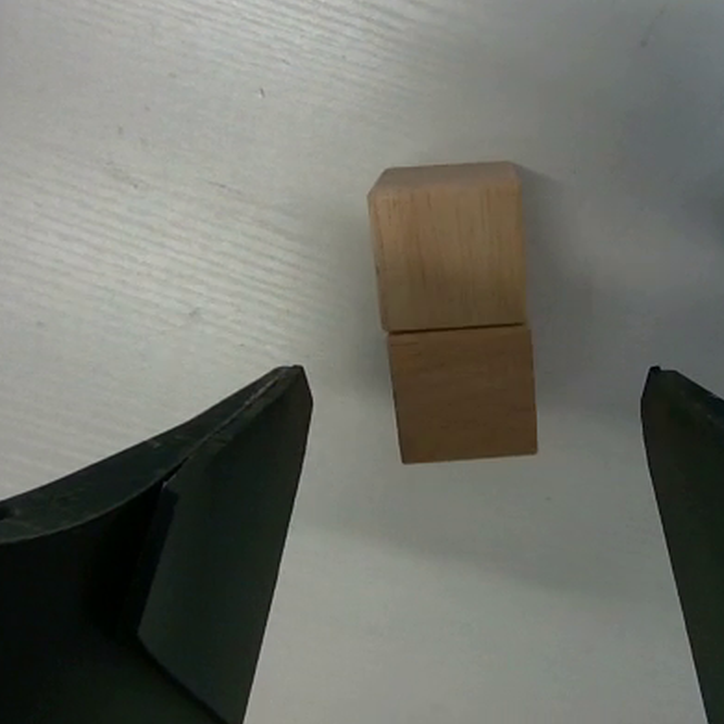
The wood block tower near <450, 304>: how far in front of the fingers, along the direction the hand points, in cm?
approximately 1 centimetre
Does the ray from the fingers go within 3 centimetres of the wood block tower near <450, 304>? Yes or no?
yes
